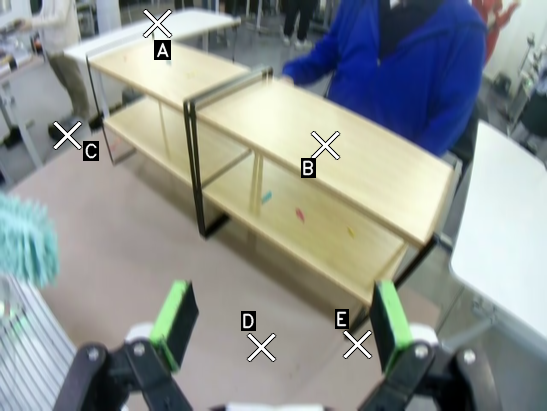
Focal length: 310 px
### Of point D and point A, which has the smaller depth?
point D

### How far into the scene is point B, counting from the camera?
17.6 in

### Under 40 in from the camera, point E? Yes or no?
yes

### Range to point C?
81.3 in

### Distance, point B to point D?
15.6 in

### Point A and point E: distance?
91.0 in

